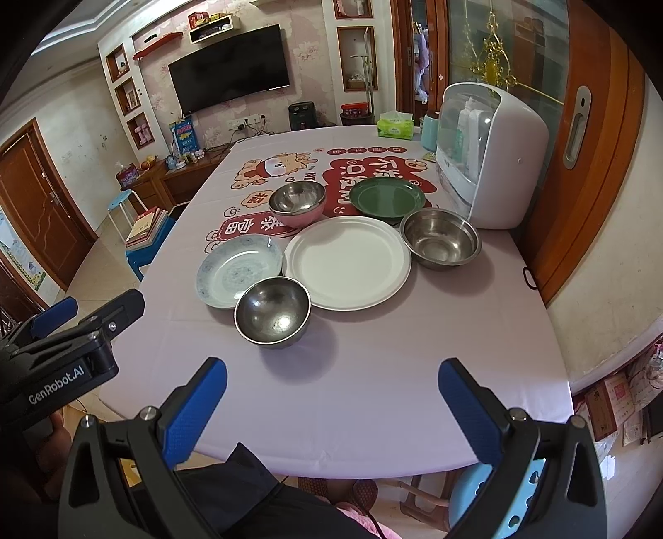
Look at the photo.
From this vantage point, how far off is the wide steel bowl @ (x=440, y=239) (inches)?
18.1 inches

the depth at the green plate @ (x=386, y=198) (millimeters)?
556 millimeters

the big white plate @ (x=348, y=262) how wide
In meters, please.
0.220 meters

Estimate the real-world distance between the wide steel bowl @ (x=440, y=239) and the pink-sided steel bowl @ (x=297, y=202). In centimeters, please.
30.6 centimeters

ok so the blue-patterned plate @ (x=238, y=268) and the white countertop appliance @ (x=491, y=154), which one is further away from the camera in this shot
the blue-patterned plate

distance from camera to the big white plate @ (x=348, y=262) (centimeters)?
45.4 centimeters

